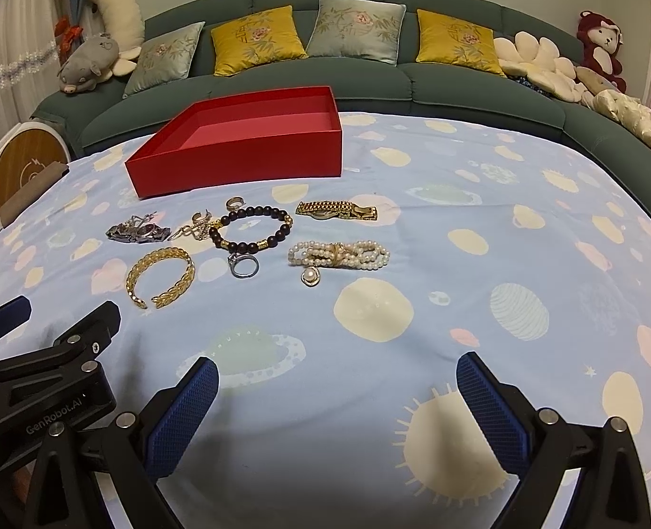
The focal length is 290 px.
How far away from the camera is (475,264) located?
19.4cm

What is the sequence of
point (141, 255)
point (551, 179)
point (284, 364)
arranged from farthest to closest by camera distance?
point (551, 179), point (141, 255), point (284, 364)

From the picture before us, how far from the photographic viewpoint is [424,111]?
85.7 centimetres

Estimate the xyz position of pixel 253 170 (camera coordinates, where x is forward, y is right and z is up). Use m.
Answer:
(0.278, -0.073, 0.095)

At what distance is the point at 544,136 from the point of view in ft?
2.72

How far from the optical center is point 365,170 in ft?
0.97

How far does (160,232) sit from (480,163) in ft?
1.20

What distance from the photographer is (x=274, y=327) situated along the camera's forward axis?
0.546ft

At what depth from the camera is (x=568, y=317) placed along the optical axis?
153 mm

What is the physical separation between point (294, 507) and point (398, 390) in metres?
0.08

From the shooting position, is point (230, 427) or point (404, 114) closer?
point (230, 427)

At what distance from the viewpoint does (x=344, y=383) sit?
0.460ft

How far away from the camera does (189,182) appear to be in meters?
0.28

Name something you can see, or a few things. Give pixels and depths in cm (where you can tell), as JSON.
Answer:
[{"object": "gold cuff bracelet", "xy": [161, 277]}, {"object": "empty red box", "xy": [239, 167], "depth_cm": 27.5}, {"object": "gold watch", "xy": [337, 210], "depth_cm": 23.8}, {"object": "silver ring", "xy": [243, 265]}, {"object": "dark bead bracelet", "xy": [251, 228]}, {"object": "pendant", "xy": [311, 277], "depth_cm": 19.1}]

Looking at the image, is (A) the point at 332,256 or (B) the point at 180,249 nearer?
(A) the point at 332,256

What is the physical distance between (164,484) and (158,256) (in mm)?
175

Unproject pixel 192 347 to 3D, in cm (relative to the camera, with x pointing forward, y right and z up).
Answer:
(15.8, -8.0, -4.9)

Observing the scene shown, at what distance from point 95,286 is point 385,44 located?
134.9 cm
